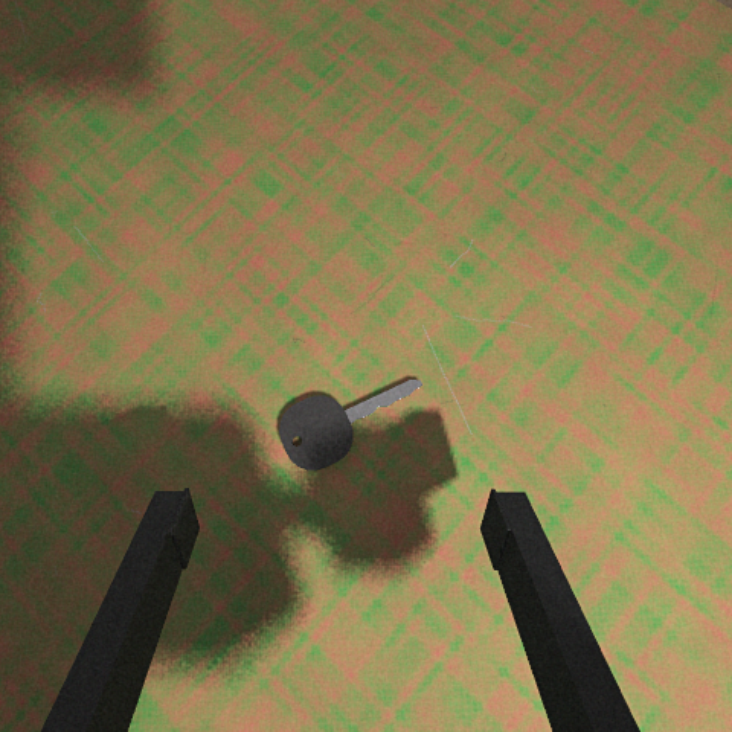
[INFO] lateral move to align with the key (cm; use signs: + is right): -0.4
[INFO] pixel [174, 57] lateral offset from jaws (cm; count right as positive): -8.4
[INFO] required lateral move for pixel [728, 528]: right
